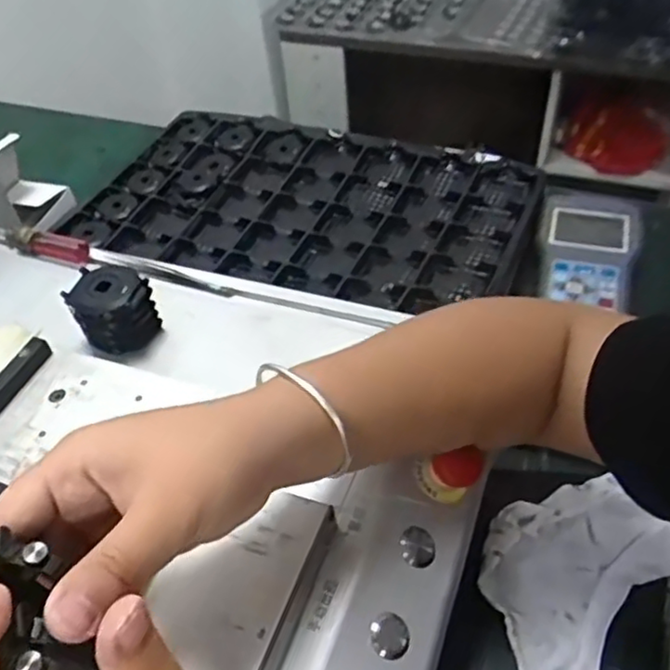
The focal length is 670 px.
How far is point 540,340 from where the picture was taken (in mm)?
384

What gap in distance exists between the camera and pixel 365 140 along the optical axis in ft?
2.749

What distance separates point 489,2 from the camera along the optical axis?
1.736m

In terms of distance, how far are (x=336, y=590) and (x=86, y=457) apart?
15.8 cm

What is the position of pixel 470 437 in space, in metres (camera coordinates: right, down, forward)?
(0.076, 0.057, 0.373)

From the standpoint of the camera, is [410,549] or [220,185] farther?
[220,185]

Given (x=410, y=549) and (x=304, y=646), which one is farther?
(x=410, y=549)

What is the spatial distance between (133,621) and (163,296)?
345mm

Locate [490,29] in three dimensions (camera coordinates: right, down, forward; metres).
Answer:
(0.392, -0.771, 1.681)

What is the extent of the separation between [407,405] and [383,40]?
4.442 feet

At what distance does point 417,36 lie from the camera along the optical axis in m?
1.515

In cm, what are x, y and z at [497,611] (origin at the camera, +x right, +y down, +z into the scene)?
(11.5, 19.5, 47.1)

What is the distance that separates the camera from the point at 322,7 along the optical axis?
1.586 meters

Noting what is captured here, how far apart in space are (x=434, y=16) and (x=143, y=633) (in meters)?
1.652

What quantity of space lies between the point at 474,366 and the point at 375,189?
18.80 inches

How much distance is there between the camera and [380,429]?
335 millimetres

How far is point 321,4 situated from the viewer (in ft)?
5.234

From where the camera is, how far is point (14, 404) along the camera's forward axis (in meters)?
0.399

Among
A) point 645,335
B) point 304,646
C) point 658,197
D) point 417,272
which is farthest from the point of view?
point 658,197

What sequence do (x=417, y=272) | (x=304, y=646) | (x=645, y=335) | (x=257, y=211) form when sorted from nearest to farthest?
(x=304, y=646) < (x=645, y=335) < (x=417, y=272) < (x=257, y=211)

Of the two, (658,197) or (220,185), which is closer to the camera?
(220,185)

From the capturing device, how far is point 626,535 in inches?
19.45

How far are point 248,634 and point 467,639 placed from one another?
21.1 cm
